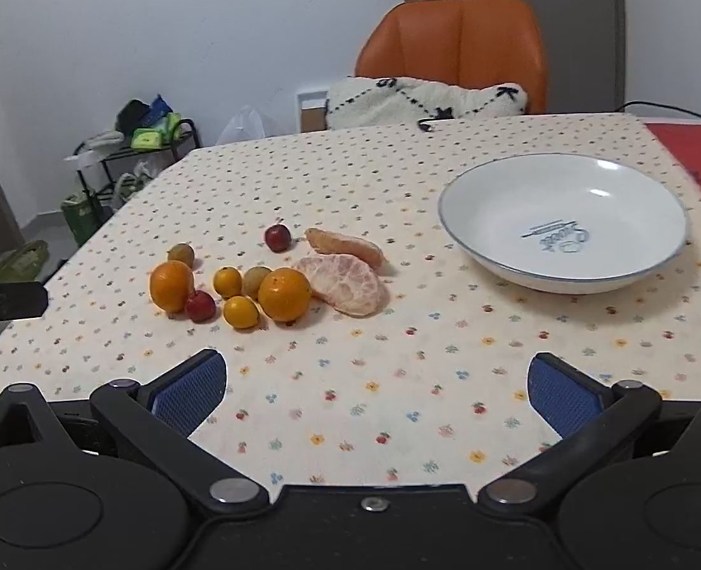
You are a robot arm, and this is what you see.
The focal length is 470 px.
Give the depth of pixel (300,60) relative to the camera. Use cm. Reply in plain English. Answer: The depth of pixel (300,60) is 178.9 cm.
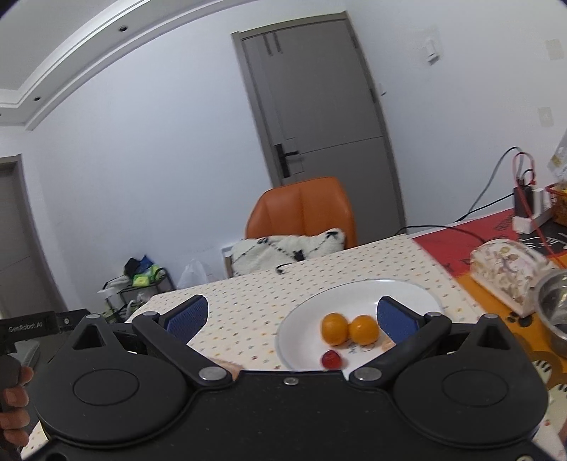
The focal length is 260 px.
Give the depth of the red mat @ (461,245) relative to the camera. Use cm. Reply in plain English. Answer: The depth of the red mat @ (461,245) is 47.7 cm.
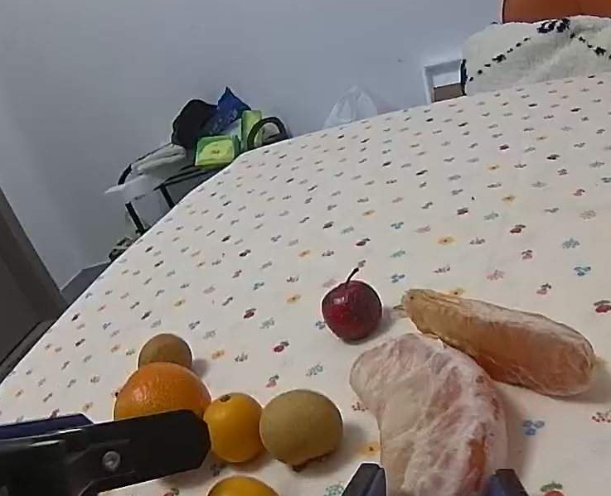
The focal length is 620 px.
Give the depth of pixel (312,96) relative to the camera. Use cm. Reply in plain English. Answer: The depth of pixel (312,96) is 196.9 cm.
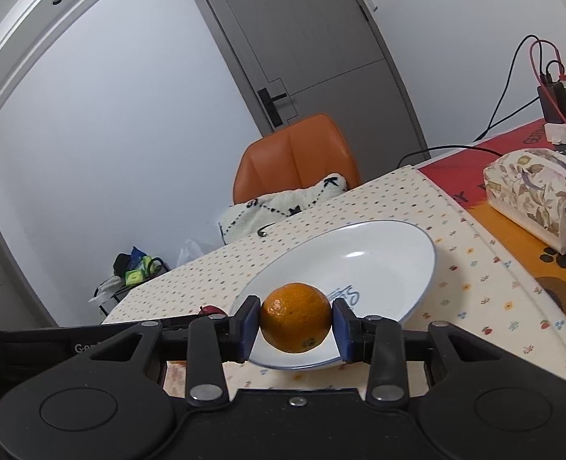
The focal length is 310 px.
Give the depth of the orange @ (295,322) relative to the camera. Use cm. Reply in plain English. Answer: The depth of the orange @ (295,322) is 12.1 cm.
